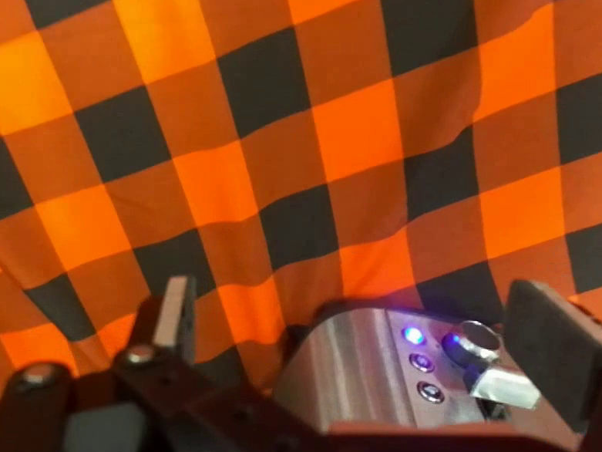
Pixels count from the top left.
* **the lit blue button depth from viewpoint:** 11.4 in
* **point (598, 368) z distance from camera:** 5.1 in
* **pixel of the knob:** (472, 342)
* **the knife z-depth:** knife not found
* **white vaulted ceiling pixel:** not found
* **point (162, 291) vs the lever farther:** point (162, 291)
